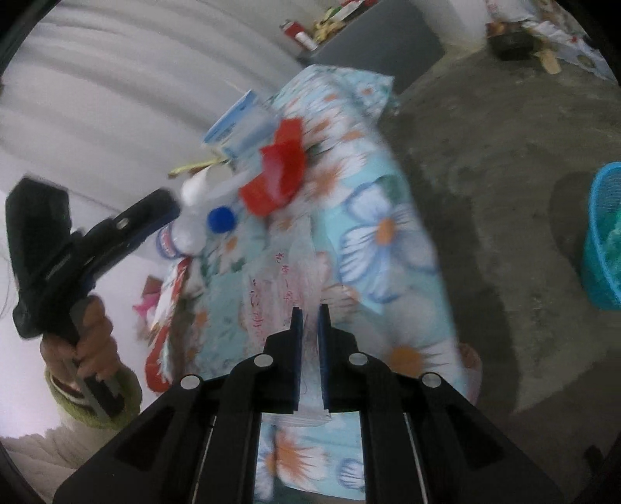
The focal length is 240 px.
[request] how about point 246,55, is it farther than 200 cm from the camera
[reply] no
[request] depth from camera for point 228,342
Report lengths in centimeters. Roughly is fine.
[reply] 20 cm from the camera.
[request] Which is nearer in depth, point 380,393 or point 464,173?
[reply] I'd say point 380,393.
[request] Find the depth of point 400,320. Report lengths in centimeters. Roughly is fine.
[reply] 11 cm, roughly.
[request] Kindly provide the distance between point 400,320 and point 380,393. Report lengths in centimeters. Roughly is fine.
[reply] Estimated: 5 cm.
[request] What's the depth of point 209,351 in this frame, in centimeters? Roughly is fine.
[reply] About 23 cm.
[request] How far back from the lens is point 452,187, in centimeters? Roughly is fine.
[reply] 58 cm.
